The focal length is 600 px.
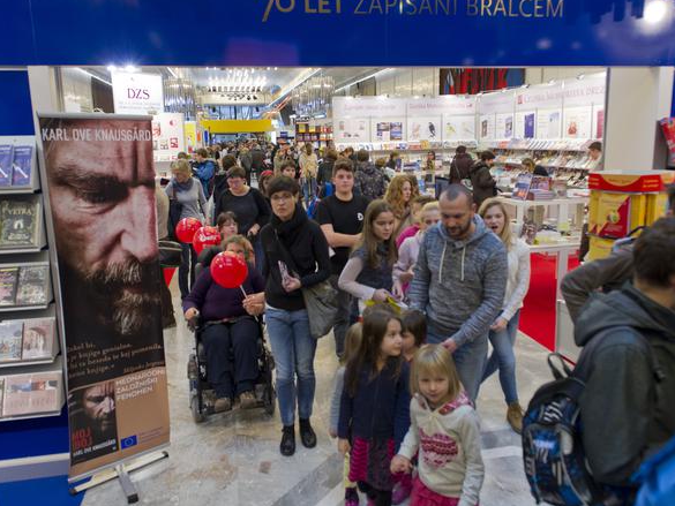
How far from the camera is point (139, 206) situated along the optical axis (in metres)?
3.35

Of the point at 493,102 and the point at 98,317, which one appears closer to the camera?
the point at 98,317

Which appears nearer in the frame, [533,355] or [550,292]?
[533,355]

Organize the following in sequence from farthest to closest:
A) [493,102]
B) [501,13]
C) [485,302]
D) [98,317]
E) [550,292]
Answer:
1. [493,102]
2. [550,292]
3. [501,13]
4. [98,317]
5. [485,302]

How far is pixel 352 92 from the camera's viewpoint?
28.7 m

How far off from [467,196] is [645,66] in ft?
9.15

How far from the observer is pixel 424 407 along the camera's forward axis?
2.44 m

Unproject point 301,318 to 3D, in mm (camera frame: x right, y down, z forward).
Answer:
(-217, 401, 3674)

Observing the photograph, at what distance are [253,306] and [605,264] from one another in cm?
242

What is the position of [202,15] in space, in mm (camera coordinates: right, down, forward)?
(-845, -1490, 3792)

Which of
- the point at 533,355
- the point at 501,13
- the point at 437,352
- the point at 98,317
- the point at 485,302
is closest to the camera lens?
the point at 437,352

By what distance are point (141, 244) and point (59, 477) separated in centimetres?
158

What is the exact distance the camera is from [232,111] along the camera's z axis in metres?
48.7

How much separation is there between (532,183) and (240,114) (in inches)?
1756

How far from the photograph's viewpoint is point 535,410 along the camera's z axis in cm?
164

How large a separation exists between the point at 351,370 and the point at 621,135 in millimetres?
3358

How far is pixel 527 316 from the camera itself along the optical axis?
649 centimetres

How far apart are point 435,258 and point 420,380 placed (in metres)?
0.74

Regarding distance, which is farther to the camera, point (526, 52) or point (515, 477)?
point (526, 52)

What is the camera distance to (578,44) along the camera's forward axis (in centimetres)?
433

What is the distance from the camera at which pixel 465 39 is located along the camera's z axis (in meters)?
4.17

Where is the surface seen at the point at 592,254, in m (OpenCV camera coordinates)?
(1.90, 0.01, 4.45)

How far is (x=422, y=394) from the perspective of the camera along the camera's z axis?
7.99 feet
